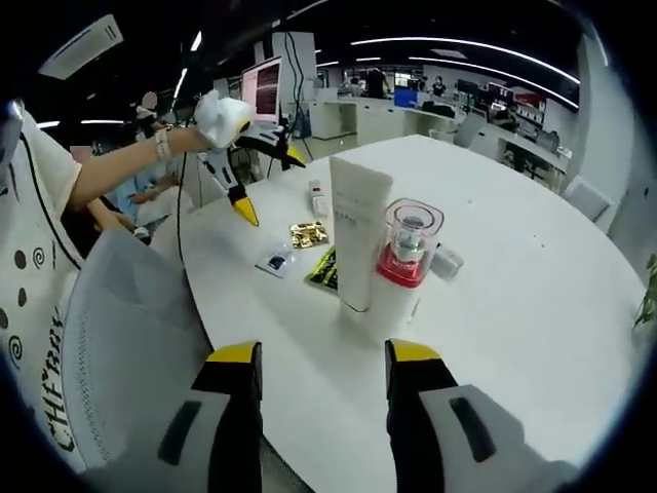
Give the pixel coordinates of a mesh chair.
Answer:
(123,329)

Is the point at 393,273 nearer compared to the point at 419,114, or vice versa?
the point at 393,273

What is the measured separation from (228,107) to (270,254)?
242 mm

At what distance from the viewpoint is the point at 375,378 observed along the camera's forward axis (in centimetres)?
20.0

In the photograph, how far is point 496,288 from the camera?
26.1 centimetres

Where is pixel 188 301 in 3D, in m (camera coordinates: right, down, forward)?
(-0.229, 0.091, 0.303)

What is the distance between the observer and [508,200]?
0.454 metres

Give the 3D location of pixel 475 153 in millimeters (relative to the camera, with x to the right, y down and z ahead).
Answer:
(708, -440, 773)

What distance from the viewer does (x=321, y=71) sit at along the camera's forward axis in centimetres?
389.4

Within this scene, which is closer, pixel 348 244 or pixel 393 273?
pixel 393 273

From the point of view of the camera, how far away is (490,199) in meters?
0.458

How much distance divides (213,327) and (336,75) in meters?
5.751

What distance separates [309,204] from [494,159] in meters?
2.144

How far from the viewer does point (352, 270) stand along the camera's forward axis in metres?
0.200

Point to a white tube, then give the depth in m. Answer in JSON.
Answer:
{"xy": [359, 231], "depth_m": 0.169}

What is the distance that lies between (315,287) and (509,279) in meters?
0.328

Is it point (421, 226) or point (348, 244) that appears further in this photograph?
point (348, 244)

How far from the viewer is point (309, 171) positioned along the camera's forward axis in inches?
24.49

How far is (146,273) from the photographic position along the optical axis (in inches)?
10.34

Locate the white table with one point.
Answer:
(513, 339)
